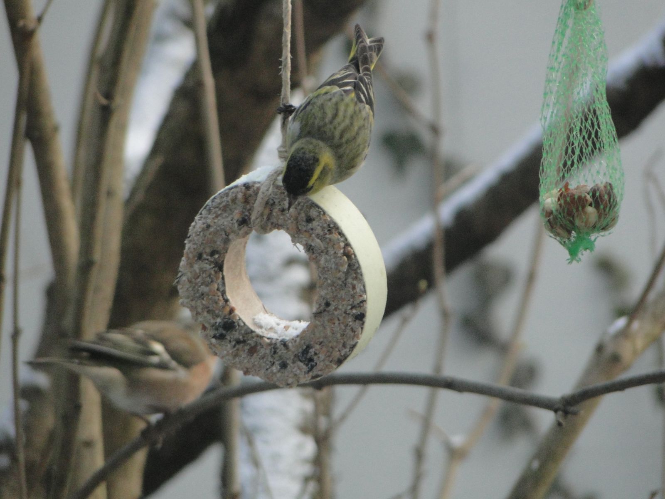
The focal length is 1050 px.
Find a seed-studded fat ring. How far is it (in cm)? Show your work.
Position in the image: (245, 310)
Endpoints: (193, 222), (369, 338)
Size in the image = √((369 - 193)² + (338 - 222)²) = 211 px
Physical size ≈ 13.0 cm
Depth = focal length × physical size / size in the image = 1050 × 13.0 / 211 = 64.7 cm
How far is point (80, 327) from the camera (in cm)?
75.5
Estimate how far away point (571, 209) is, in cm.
68.2
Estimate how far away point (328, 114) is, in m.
0.718
